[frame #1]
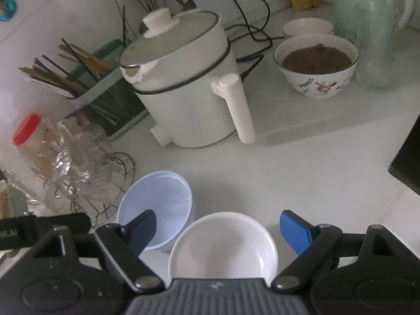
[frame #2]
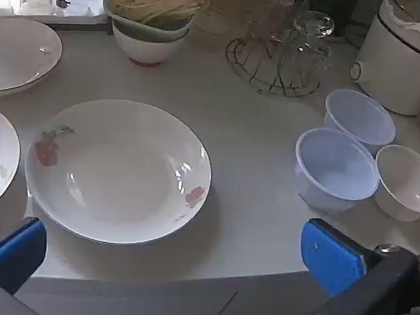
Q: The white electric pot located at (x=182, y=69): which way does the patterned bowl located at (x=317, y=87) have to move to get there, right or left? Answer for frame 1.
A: left
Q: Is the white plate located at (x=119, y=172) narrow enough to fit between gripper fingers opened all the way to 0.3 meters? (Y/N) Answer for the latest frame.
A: Y
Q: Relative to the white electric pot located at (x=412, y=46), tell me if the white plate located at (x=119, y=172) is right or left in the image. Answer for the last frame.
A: left
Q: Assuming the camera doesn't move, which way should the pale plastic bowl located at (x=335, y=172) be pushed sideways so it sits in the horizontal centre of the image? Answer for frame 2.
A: left
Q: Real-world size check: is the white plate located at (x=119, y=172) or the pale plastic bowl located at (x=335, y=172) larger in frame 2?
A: the white plate
